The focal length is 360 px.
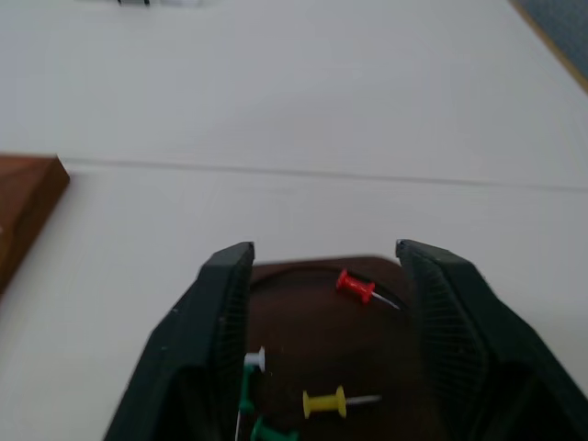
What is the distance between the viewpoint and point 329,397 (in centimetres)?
12.0

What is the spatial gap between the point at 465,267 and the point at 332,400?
0.071 meters

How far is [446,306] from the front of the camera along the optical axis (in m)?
0.070

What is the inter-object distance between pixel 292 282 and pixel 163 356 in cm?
8.9

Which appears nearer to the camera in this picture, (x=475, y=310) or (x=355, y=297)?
(x=475, y=310)

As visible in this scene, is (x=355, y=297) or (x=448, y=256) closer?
(x=448, y=256)

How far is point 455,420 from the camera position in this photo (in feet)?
0.219

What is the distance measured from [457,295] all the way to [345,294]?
0.259ft

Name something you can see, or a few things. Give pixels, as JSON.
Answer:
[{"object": "dark brown tray", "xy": [312, 317]}]

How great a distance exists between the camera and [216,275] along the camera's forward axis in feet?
0.242

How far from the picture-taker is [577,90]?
0.901 ft

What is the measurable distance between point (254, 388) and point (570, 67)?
35.3 centimetres

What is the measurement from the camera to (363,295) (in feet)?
0.466

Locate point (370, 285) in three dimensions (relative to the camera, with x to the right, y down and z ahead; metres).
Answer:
(0.033, 0.026, 0.145)

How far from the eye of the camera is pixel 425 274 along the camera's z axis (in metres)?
0.080

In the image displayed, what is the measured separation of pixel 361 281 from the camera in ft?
0.488

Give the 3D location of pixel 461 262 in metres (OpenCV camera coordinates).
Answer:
(0.037, 0.009, 0.076)

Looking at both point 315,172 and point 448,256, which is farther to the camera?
point 315,172
